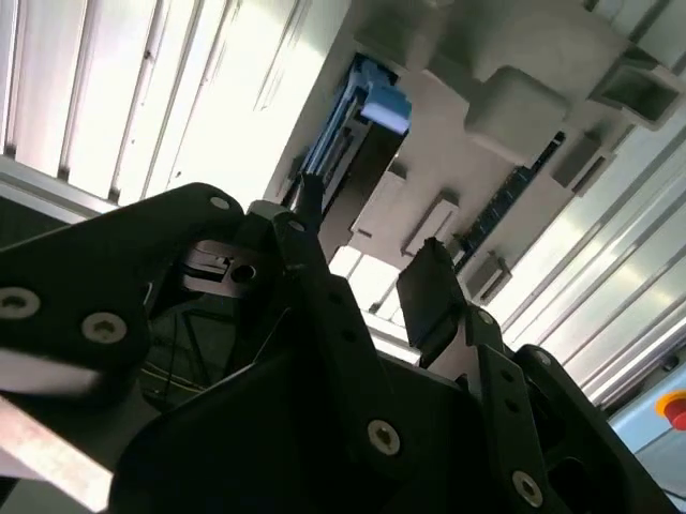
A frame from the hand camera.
pixel (112,336) z distance from camera:
6.1 centimeters.
which farther pixel (83,96) or pixel (358,190):
Pixel (83,96).
range offset pixel (200,114) behind pixel (45,296):
24.4 centimeters.
range to pixel (488,118):
16.0 centimeters.
viewer distance to pixel (443,212):
32.1 centimeters.
Distance (pixel (358,190), pixel (200,114)):
19.2 centimeters.
pixel (45,296) → pixel (83,96) length:
30.1 centimeters.
